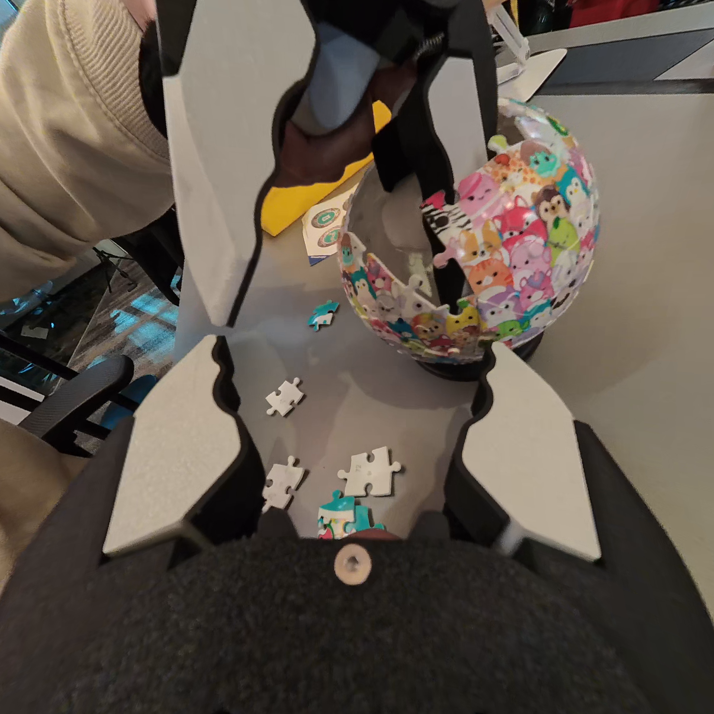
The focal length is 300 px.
- the point at (608, 70) depth value (inches): 13.8
- which nearer the point at (90, 264) or the point at (153, 626): point at (153, 626)
- the point at (429, 424) distance from viewpoint (inches): 7.4
- sensor-to-point at (496, 688) distance (inches): 1.5
